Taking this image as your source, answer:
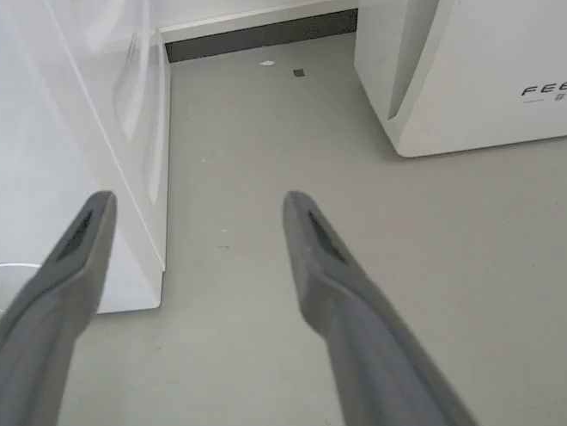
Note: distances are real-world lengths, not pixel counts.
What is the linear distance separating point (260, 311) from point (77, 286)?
0.390 meters

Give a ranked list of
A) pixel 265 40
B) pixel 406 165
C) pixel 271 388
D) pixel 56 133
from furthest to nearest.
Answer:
1. pixel 265 40
2. pixel 406 165
3. pixel 271 388
4. pixel 56 133

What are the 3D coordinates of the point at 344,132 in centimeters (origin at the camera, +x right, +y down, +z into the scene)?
(8.3, -11.4, 61.9)

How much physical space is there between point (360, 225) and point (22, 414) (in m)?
0.483

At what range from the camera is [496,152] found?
580 mm

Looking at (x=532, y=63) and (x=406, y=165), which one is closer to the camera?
(x=532, y=63)

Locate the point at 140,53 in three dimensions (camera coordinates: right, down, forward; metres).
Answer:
(-0.175, -0.198, 0.492)

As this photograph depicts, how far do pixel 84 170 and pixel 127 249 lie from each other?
98mm

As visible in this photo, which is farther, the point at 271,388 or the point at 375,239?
the point at 375,239

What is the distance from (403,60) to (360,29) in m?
0.139

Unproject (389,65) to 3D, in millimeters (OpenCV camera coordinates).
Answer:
(119, -169, 510)

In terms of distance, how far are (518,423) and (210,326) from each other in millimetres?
273

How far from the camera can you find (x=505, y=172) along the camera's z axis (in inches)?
22.03

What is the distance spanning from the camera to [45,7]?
221mm

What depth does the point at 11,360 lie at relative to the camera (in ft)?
0.197

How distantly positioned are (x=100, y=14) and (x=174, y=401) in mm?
363

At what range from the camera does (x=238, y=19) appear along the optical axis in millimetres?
715

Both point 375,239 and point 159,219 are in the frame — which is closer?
point 159,219

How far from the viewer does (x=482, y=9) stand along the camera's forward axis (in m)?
0.399

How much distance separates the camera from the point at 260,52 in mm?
766

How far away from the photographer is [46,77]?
0.214 meters

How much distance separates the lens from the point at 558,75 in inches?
18.92

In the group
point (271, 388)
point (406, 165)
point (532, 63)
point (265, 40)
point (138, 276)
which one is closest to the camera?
point (138, 276)
